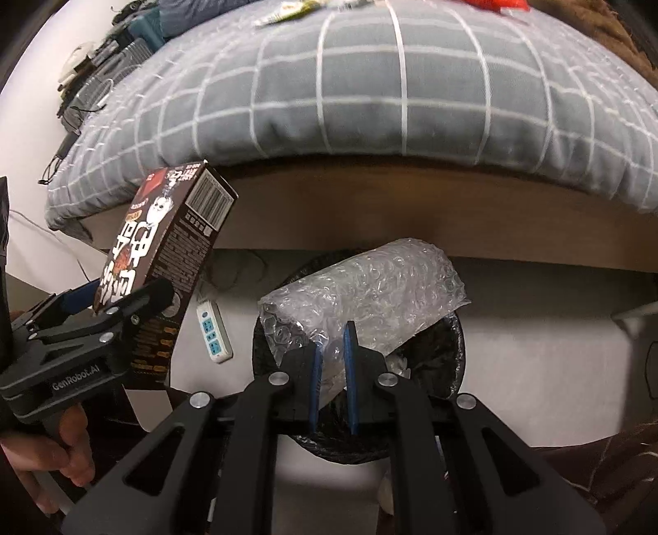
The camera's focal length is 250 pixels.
From the viewpoint of this photo, the spot at column 231, row 106 is 0.138 meters away.
Of the spot at column 478, row 436 and the spot at column 432, row 103, the one sitting further away is the spot at column 432, row 103.
A string stretched from the spot at column 231, row 106 to the spot at column 478, row 436 would measure 0.210 meters.
